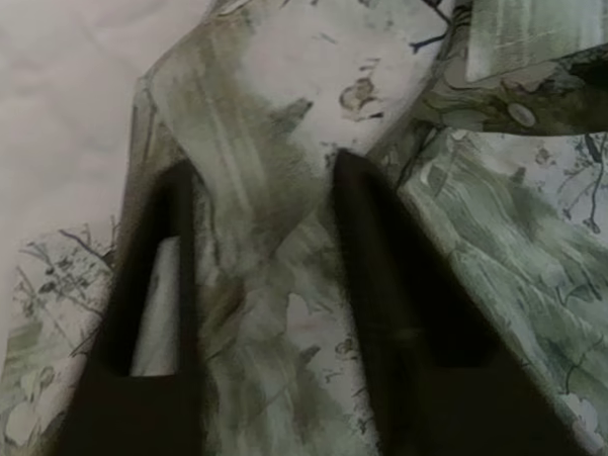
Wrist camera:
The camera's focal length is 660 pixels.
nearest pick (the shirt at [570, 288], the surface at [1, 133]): The surface at [1, 133]
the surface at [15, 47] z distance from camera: 0.380 m
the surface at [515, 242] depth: 0.427 m
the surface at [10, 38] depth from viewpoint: 0.380 m
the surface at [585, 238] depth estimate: 0.432 m
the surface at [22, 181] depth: 0.359 m
